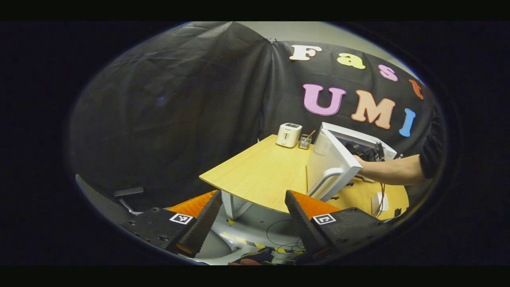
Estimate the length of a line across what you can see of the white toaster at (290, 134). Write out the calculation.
Physical span ≈ 13.8 cm
Edges: (278, 132), (299, 137)
Span in pixels = √((299 − 278)² + (137 − 132)²) = 22 px
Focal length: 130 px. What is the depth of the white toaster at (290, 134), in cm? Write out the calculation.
Depth = focal length × physical span / span in pixels = 130 × 13.8 / 22 = 81.5 cm
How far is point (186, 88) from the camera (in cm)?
48.2
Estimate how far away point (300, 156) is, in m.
0.720
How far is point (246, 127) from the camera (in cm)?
97.0
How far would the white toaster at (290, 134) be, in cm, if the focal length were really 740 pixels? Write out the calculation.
Depth = focal length × physical span / span in pixels = 740 × 13.8 / 22 = 464.2 cm
